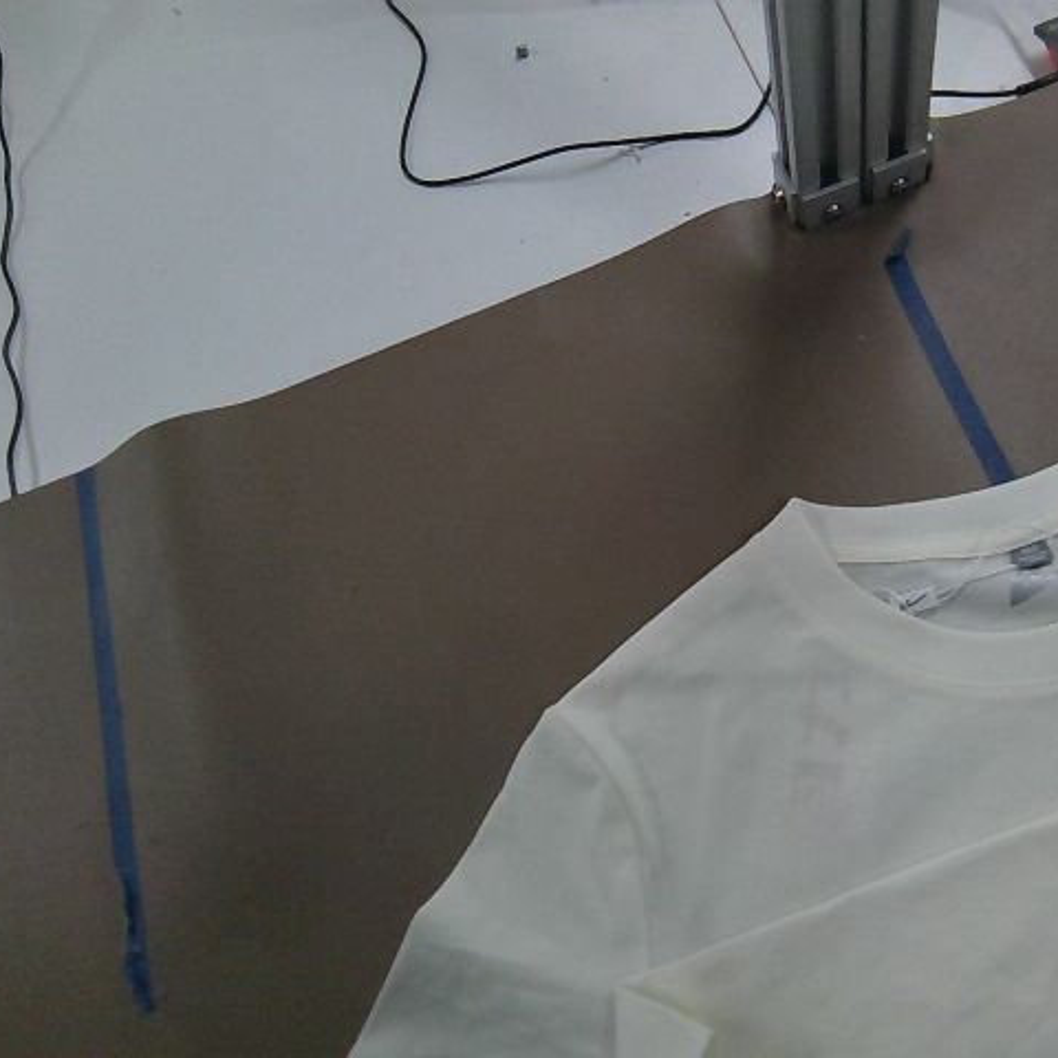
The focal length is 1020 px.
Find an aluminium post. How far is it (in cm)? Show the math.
Location: (849, 111)
Edge pixels: (774, 114), (931, 114)
Size in pixels = 931 - 774 = 157 px
Physical size ~ 7.0 cm
Depth = focal length * physical size / size in pixels = 1020 * 7.0 / 157 = 45.5 cm
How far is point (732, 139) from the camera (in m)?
0.638
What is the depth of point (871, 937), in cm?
36.4
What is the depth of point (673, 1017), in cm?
36.6
